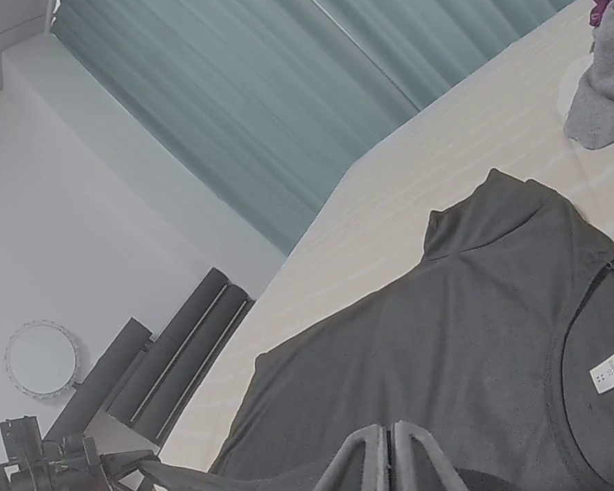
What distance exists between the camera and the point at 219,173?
2.676m

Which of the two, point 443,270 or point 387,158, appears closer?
point 443,270

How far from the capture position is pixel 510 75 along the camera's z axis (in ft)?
2.450

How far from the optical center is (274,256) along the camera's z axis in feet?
9.643

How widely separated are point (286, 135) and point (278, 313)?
1.533 m

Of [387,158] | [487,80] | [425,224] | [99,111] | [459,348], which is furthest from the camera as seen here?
[99,111]

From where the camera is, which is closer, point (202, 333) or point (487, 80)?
point (487, 80)

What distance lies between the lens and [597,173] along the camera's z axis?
10.93 inches

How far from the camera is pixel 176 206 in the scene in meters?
2.575

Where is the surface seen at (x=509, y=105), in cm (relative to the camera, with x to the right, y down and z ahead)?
(39.7, -28.7, 61.1)

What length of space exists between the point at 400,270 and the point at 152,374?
2066 mm

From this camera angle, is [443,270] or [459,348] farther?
[443,270]

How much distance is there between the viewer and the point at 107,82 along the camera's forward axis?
2.514 metres

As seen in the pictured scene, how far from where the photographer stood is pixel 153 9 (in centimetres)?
192.2

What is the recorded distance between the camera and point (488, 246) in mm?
349

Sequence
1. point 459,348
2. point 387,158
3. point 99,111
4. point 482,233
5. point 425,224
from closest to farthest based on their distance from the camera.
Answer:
1. point 459,348
2. point 482,233
3. point 425,224
4. point 387,158
5. point 99,111

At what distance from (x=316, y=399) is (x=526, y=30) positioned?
156.6 cm

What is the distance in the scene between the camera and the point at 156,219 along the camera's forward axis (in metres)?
2.494

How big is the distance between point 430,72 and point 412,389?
5.181 feet

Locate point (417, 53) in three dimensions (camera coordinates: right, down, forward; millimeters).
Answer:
(476, -883, 1453)

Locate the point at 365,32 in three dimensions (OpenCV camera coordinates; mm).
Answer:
(243, -1002, 1509)

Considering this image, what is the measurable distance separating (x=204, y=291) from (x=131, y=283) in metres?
0.495

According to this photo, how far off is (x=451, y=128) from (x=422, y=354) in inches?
26.47
